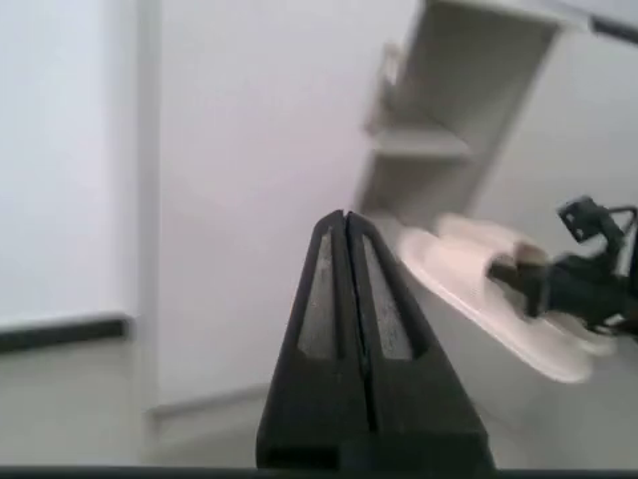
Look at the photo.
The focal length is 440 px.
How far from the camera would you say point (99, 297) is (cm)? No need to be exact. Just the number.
71

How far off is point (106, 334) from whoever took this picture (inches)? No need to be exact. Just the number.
32

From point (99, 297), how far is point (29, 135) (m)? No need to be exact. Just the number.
0.29

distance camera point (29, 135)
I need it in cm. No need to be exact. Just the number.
54

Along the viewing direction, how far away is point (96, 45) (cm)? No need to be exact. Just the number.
52

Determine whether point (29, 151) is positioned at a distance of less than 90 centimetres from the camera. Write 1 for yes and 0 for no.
1

